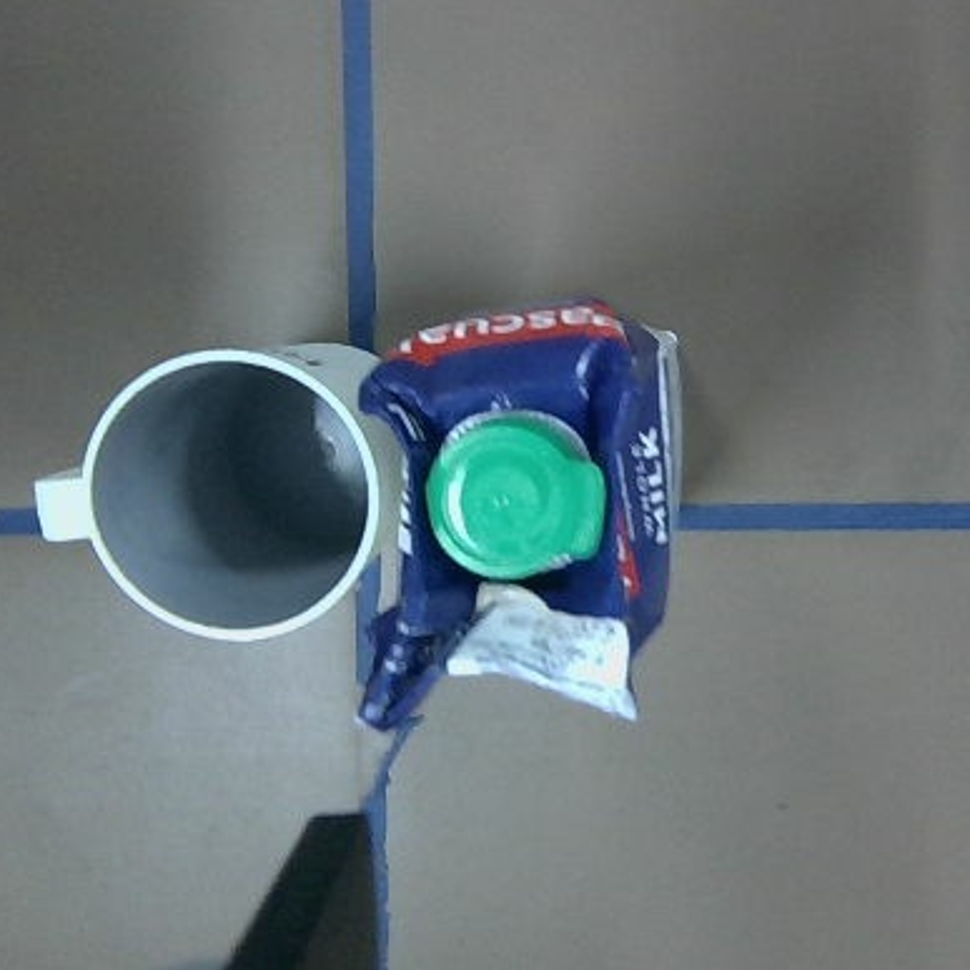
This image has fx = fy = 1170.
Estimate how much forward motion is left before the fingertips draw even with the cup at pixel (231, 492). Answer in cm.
25.0 cm or so.
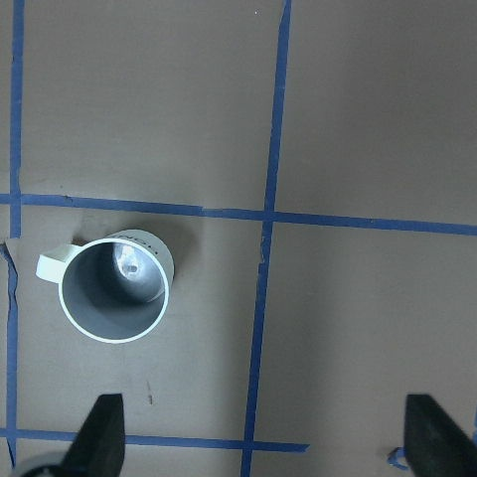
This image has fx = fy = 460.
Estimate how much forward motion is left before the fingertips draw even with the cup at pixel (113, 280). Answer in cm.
28.6 cm or so.
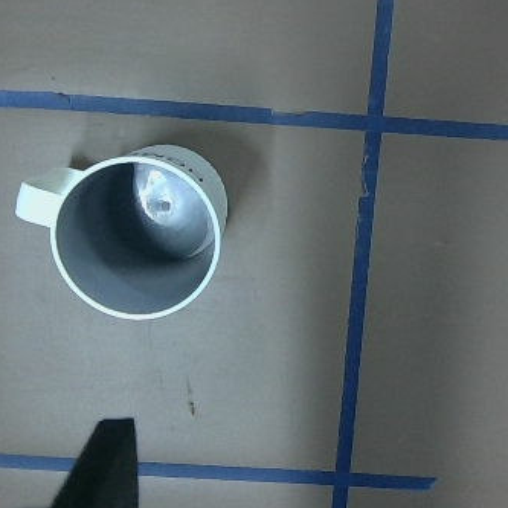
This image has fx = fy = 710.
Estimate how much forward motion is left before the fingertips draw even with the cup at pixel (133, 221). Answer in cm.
28.4 cm or so.
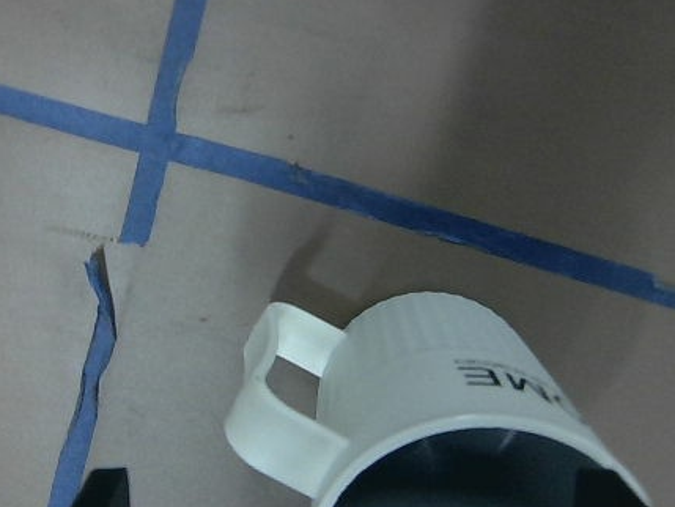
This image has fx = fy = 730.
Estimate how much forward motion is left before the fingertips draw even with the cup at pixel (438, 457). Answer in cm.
10.0 cm or so.
